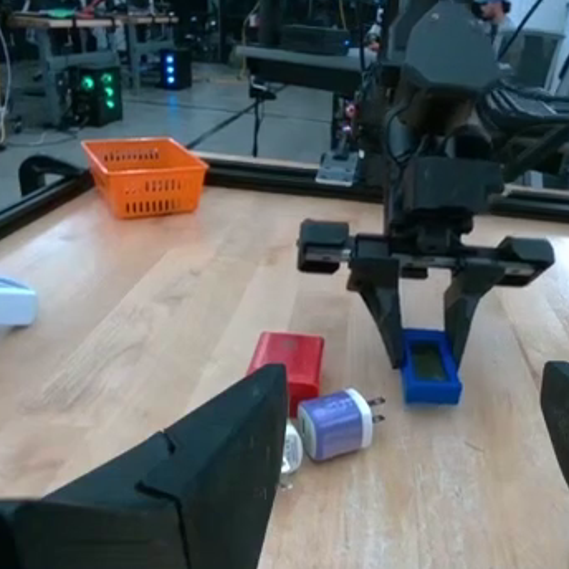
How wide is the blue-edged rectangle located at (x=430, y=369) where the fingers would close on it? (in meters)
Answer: I'd say 0.036 m.
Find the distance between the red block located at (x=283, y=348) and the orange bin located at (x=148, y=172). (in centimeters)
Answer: Just about 34.4 cm.
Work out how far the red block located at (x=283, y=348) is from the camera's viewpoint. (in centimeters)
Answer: I'd estimate 34.7 cm.
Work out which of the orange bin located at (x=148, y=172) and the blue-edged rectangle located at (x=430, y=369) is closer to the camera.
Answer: The blue-edged rectangle is nearer the lens.
